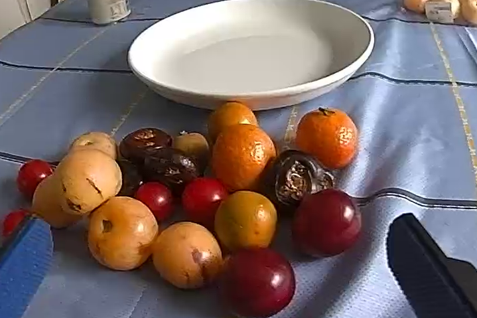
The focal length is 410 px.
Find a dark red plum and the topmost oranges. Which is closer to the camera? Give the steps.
Dark red plum: at (258, 282), depth ~ 18.5 cm
Topmost oranges: at (243, 156), depth ~ 25.9 cm
Compare the depths: 18.5 < 25.9
Closer to the camera: dark red plum
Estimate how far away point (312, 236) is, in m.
0.214
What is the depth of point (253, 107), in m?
0.331
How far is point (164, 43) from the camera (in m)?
0.471
